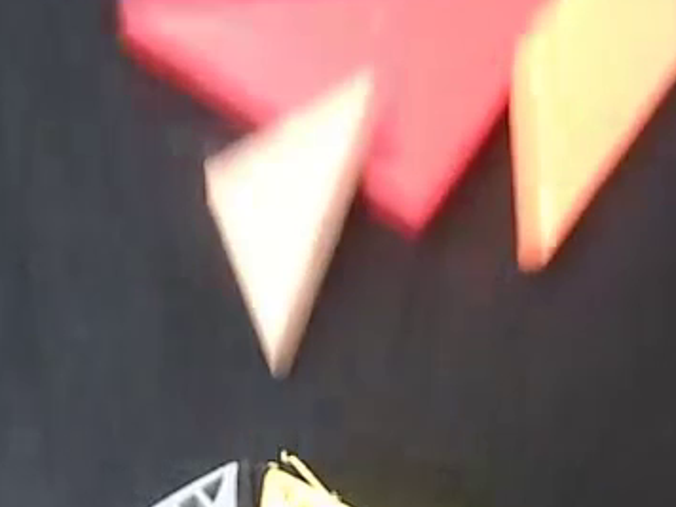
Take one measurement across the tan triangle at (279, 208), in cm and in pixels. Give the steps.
Physical size ≈ 2.8 cm
Edges: (205, 183), (340, 229)
Size in the image = √((340 − 205)² + (229 − 183)²) = 143 px
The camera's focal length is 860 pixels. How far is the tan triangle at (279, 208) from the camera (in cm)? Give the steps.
Distance = focal length × physical size / size in the image = 860 × 2.8 / 143 = 16.8 cm
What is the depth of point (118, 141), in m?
0.17
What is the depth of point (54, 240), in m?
0.16
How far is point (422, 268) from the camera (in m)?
0.16
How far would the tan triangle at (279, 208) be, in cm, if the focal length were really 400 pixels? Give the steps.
Distance = focal length × physical size / size in the image = 400 × 2.8 / 143 = 7.8 cm
